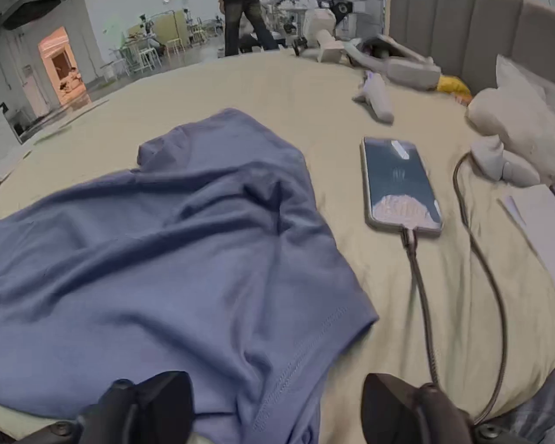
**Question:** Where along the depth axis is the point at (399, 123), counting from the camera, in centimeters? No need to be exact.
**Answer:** 34 centimeters

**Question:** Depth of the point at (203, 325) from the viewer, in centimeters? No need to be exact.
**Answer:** 17 centimeters

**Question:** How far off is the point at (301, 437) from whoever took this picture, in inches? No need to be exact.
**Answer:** 4 inches

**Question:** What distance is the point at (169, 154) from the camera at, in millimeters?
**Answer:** 278 millimeters

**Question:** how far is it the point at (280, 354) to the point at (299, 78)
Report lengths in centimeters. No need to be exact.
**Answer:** 55 centimeters

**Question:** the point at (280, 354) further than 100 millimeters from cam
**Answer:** yes

